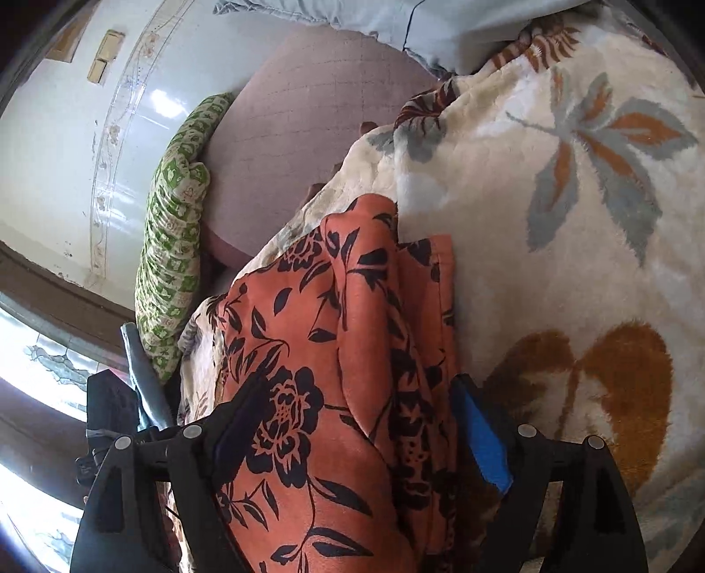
Tell me how far into the scene point <416, 438> sits, measured from the camera. Reply in plain English. The distance between the lens and point <416, 438> is 3.9 inches.
How much depth separates point <547, 231> from point <231, 303>? Reply in plain English. The depth of point <231, 303> exceeds that of point <547, 231> by 4.5 inches.
Length of the straight line joining point <231, 303> and point <329, 414>? Reply in plain English. In the real scene, point <231, 303> and point <329, 414> are separated by 6.7 inches, point to point.
Which has the larger distance to the camera, point <489, 118> or point <479, 318>? Reply in plain English. Of the two, point <489, 118> and point <479, 318>, the farther is point <489, 118>.
Give the depth of point <487, 87> relative to the camera. Reply in plain English. Point <487, 87> lies at roughly 6.3 inches from the camera.
Tell me the distance from the camera to point <329, 414>. Reply in plain English. The estimated depth of point <329, 414> from the camera is 4.2 inches.
How long would a straight line from point <547, 231> to point <479, 318> be? Reply in plain English. Point <479, 318> lies at a distance from point <547, 231> of about 2.5 inches.
